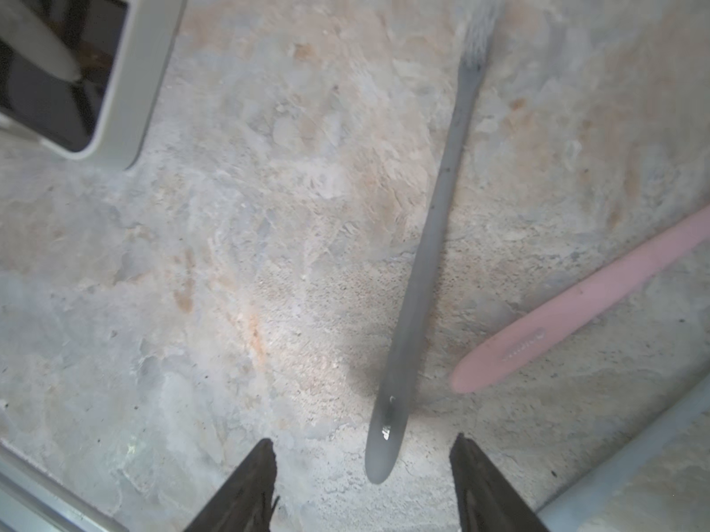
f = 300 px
For the log: distance between the surface at column 124, row 346 and the surface at column 316, row 303?
a) 270 millimeters b) 177 millimeters c) 76 millimeters d) 116 millimeters
d
Looking at this photo, what's the depth of the surface at column 129, row 122?
a) 92 millimeters b) 151 millimeters
b
Is it the surface at column 159, row 205 or the surface at column 340, row 111 that's closer to the camera?
a) the surface at column 159, row 205 b) the surface at column 340, row 111
b
